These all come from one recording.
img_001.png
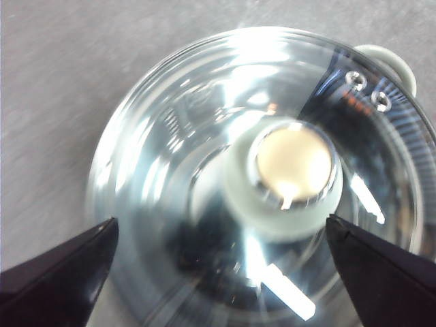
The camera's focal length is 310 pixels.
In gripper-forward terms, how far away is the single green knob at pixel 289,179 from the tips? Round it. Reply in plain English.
0.03 m.
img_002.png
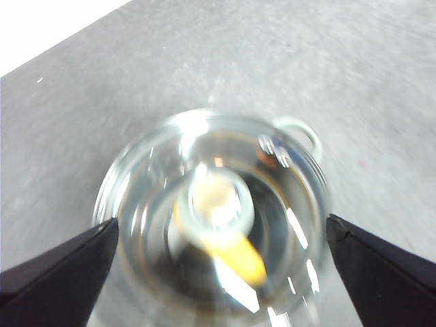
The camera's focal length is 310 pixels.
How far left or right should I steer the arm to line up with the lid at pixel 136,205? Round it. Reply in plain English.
I'd say 0.10 m left.
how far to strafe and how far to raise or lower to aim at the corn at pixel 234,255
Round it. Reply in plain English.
About 0.01 m right and 0.15 m down.
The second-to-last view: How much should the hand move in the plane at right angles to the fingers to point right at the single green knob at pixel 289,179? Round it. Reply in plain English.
Slide 0.03 m right and 0.01 m up.
